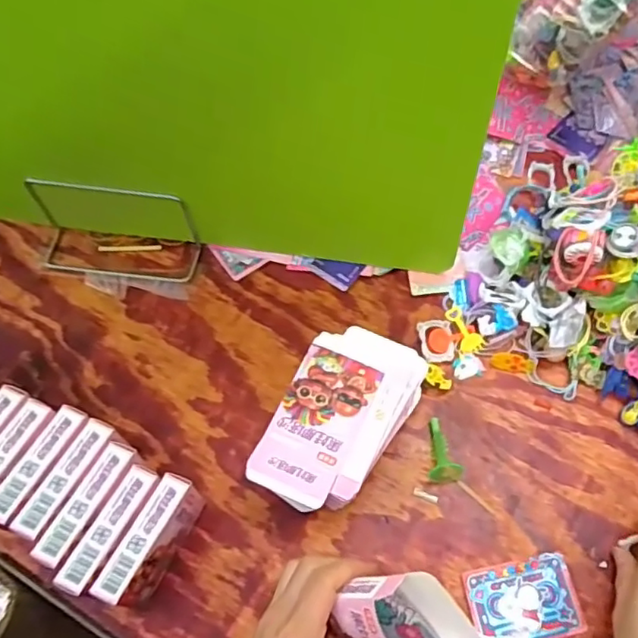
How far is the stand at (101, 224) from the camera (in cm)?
57.0
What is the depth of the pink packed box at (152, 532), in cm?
45.0
